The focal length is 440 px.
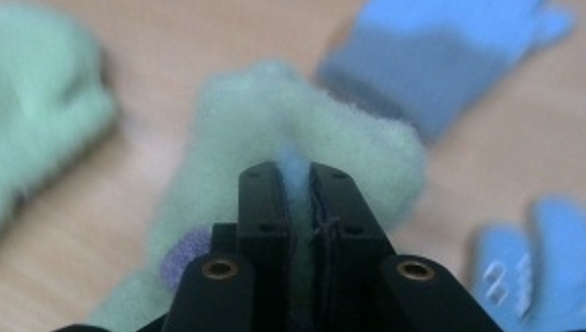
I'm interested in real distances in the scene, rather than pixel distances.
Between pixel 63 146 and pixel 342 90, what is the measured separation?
0.367 feet

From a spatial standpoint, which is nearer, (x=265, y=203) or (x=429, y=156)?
(x=265, y=203)

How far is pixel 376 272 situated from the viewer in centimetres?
7.4

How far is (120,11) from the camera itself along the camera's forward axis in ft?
0.717

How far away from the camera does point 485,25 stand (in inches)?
8.34

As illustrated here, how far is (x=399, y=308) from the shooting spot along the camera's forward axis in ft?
0.208

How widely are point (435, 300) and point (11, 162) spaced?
0.484 ft

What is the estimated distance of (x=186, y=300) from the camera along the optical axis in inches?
2.40

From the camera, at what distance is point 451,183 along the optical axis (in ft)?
0.590

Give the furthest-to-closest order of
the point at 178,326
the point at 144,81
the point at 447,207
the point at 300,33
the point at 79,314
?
the point at 300,33
the point at 144,81
the point at 447,207
the point at 79,314
the point at 178,326

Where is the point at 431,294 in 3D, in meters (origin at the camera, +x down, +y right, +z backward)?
(0.019, 0.020, -0.066)

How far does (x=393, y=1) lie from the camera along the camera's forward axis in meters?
0.225

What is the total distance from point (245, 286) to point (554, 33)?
8.49 inches

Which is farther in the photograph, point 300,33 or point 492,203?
point 300,33

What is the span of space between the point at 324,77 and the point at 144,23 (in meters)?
0.098

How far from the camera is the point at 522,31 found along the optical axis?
0.212 meters

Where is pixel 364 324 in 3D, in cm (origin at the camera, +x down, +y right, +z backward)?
(2.7, 1.2, -7.6)
